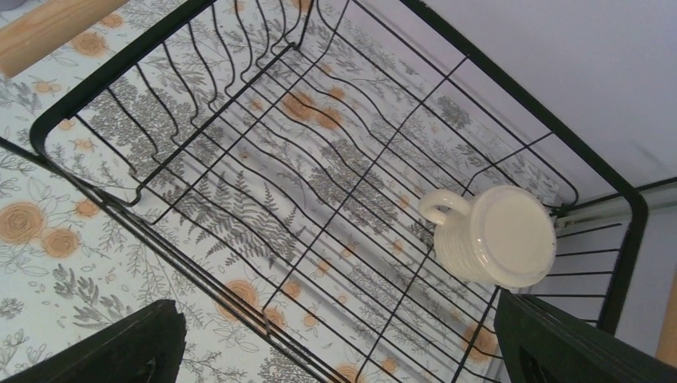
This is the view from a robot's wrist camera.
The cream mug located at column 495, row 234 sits 0.331 m from the camera.
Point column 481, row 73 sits 0.436 m from the camera.
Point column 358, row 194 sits 0.422 m from the camera.
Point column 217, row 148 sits 0.388 m from the camera.
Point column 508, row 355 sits 0.093 m from the camera.
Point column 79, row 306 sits 0.315 m from the camera.
